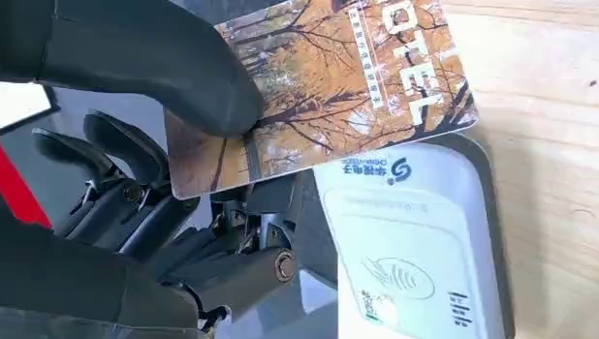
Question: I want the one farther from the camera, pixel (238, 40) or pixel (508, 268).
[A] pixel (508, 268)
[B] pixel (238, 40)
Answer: A

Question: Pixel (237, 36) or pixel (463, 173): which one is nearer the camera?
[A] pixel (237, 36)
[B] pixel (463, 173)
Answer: A

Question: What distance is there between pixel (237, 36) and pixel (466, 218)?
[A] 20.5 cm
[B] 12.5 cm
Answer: B

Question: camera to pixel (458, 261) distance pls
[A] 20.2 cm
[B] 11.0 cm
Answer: A

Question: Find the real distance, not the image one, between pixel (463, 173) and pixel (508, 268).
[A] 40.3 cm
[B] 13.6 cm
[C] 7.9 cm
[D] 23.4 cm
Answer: C

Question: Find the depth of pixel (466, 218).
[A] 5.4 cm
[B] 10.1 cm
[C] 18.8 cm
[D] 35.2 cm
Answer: C

